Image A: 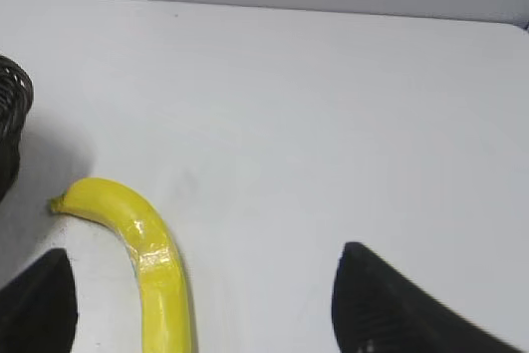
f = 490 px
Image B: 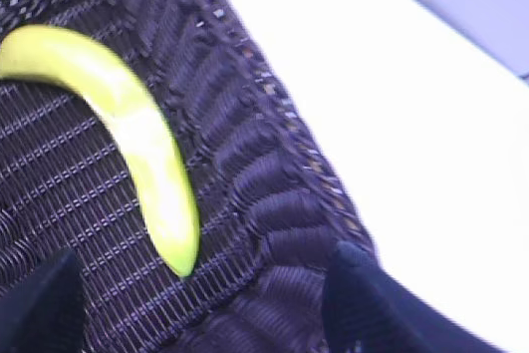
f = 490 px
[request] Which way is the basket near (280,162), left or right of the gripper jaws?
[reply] right
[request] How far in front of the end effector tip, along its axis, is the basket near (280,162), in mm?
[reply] 154
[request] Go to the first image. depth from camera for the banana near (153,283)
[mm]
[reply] 315
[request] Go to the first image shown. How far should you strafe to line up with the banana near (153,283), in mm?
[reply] left: 33
